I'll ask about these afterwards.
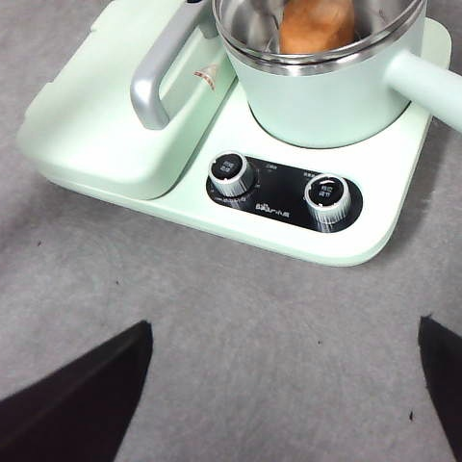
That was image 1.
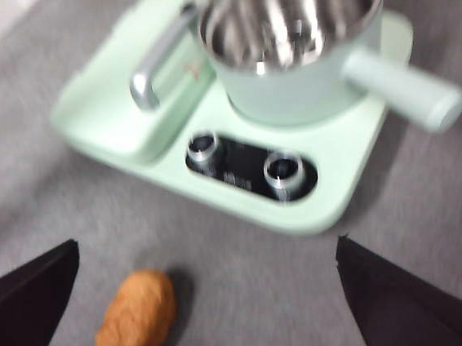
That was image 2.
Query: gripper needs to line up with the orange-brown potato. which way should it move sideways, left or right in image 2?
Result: Left.
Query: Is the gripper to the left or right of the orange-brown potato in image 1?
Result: Left.
